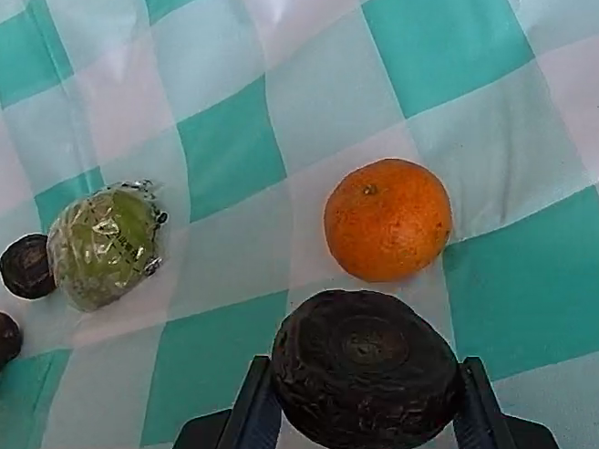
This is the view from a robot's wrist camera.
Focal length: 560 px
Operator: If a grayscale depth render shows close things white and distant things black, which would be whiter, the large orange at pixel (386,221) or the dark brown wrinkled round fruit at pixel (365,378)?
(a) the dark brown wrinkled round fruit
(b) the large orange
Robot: a
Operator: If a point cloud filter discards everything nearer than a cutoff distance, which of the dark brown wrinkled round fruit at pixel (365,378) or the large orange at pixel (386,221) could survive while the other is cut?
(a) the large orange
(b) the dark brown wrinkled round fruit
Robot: a
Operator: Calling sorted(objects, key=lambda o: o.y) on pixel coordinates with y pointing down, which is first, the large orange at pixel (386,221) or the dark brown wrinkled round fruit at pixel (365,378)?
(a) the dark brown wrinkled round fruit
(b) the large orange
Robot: b
